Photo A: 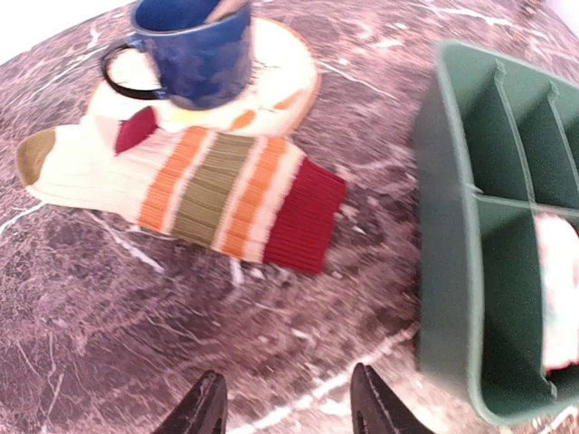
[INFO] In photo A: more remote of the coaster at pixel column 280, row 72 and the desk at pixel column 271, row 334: the coaster
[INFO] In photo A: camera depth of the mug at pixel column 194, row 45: 16.7 centimetres
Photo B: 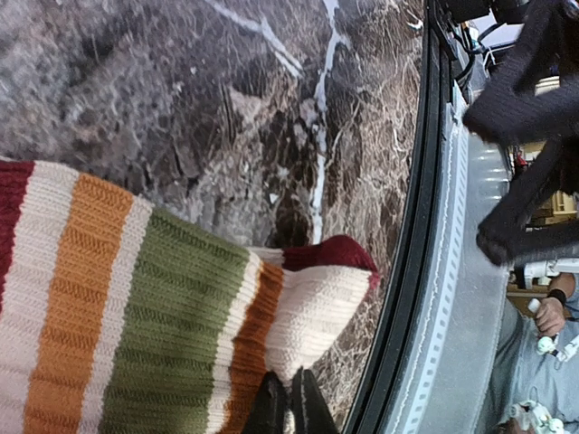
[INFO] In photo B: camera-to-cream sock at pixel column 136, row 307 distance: 7.1 centimetres
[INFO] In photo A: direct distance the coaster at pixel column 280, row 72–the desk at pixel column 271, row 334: 20.9 centimetres
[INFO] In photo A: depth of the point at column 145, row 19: 17.9 centimetres
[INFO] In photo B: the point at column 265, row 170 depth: 11.6 centimetres
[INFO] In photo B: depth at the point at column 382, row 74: 18.5 centimetres
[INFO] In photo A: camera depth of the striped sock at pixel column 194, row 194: 19.3 centimetres
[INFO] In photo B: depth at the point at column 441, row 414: 25.5 centimetres
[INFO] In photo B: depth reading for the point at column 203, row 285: 8.4 centimetres
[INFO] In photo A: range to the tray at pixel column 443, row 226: 16.1 centimetres
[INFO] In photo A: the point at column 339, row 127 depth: 24.3 centimetres
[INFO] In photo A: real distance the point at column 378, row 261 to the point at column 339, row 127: 11.3 centimetres
